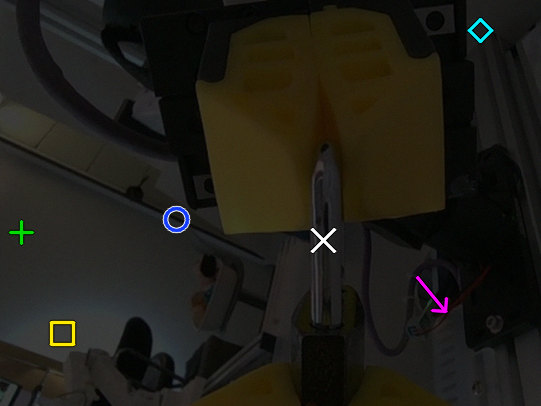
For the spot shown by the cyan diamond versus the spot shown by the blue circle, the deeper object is the spot shown by the blue circle.
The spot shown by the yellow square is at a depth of 9.7 feet.
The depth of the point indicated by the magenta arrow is 1.3 feet.
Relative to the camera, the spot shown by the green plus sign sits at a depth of 10.1 feet.
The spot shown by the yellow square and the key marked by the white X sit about 10.5 feet from each other.
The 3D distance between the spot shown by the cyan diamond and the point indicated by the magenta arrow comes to 1.3 feet.
